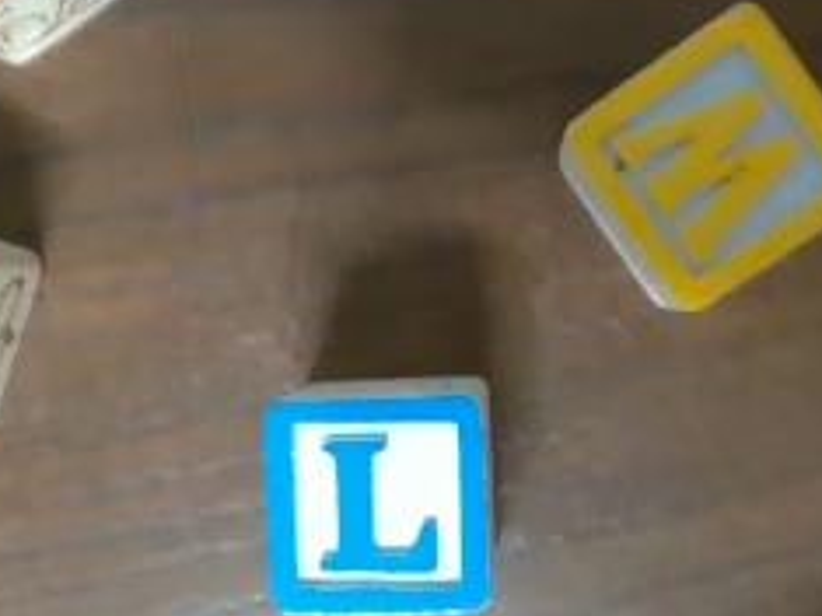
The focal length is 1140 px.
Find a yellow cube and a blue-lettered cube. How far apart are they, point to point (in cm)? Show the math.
Yellow cube: pixel (711, 159), depth ≈ 14.7 cm
Blue-lettered cube: pixel (376, 442), depth ≈ 15.4 cm
Offset across the image ≈ 5.7 cm
Depth offset = 15.4 - 14.7 = 0.7 cm
Total distance = √(offset across the image² + depth offset²) = √(5.7² + 0.7²) = 5.7 cm
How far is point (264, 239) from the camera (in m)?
0.186
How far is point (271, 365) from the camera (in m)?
0.187
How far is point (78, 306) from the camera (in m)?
0.190
